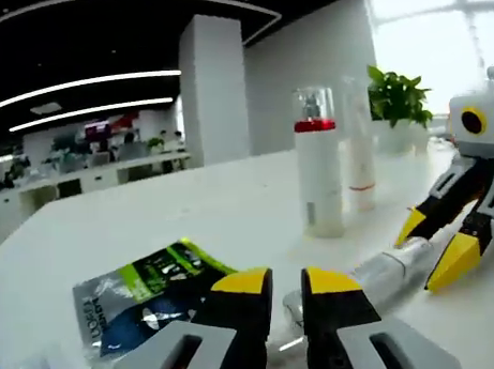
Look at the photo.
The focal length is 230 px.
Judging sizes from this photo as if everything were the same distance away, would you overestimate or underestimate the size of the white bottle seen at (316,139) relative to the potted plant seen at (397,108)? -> Overestimate.
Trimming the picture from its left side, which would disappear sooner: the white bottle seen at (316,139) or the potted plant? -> The white bottle.
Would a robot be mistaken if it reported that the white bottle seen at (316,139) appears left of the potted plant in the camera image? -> No.
